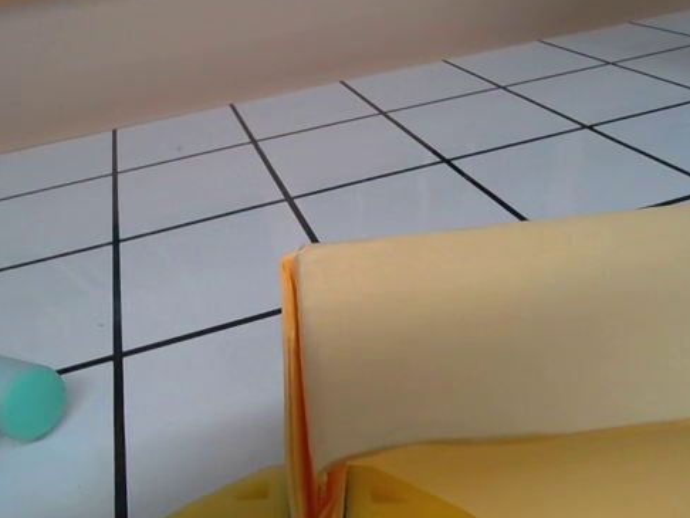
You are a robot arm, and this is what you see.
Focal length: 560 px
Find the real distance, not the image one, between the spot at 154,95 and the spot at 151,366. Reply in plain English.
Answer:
I get 35 centimetres.
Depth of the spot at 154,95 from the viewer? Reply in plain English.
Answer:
Close to 49 centimetres.
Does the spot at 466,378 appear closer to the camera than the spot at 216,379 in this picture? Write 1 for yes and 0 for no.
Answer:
1
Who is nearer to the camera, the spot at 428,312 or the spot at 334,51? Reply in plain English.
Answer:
Should be the spot at 428,312.
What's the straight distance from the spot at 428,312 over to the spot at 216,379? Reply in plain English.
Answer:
I get 15 centimetres.
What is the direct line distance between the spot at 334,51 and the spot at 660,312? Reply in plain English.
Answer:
Best guess: 50 centimetres.
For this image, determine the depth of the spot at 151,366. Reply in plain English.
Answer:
About 22 centimetres.
